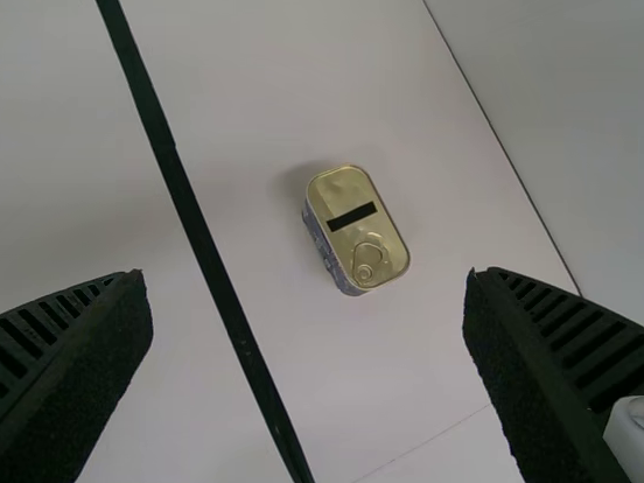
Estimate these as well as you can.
distance camera to the point at (313,256): 40 cm.
depth reading for the SPAM tin seen at (357,225): 36 cm.
the point at (223,179) z-depth: 40 cm.
the point at (347,380) distance from lens: 37 cm.
the SPAM tin seen at (357,225) to the point at (347,380) straight line: 13 cm.
